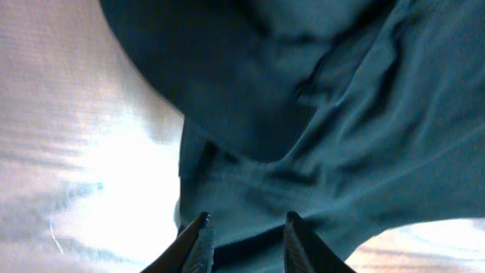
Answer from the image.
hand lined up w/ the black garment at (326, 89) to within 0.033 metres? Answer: no
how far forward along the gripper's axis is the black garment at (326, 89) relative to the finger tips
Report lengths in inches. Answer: Something like 4 inches.
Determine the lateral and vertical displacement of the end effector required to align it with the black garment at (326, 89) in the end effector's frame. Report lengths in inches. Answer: The gripper should go 2 inches right and 1 inch up.
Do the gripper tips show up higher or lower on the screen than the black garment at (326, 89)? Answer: The gripper tips are lower in the shot.
